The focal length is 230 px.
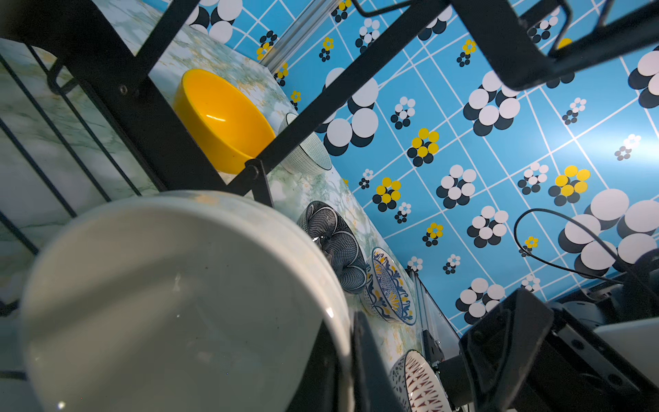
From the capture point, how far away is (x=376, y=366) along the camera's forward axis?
0.205 ft

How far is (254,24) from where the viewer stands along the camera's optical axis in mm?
527

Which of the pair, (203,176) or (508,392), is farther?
(203,176)

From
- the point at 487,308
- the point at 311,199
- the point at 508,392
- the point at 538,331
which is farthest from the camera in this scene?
the point at 487,308

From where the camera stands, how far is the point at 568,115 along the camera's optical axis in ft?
1.79

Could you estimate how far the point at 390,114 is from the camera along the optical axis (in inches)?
25.08

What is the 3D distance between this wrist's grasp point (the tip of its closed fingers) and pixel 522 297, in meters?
0.13

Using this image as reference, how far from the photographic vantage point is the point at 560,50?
0.293ft

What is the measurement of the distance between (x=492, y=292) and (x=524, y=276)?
92mm

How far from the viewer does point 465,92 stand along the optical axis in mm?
586

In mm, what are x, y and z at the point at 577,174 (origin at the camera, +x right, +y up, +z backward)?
(580, 43, -565)

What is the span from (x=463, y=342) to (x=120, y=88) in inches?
11.75

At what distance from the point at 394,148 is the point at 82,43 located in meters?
0.59

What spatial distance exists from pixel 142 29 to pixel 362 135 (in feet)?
1.61

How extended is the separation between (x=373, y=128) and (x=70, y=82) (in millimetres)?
576

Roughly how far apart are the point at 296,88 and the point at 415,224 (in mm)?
512

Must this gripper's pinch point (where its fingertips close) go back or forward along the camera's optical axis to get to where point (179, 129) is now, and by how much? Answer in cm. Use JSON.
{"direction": "forward", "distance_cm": 6.5}

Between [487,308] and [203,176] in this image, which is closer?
[203,176]

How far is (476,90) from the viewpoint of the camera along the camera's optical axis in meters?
0.58

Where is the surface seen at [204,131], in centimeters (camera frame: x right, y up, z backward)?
(-11.8, 5.1, -19.9)

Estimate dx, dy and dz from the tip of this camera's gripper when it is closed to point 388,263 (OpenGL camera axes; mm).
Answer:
(88, -69, -331)

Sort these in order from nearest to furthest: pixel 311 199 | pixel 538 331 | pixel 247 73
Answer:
1. pixel 538 331
2. pixel 311 199
3. pixel 247 73

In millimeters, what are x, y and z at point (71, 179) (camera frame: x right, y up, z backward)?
(-169, 9, -145)

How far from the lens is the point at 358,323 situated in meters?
0.08

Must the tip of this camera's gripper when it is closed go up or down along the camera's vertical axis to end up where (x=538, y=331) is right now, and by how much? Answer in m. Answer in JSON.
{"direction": "down", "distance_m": 0.025}

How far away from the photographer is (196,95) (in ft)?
0.79

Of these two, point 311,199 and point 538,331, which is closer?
point 538,331
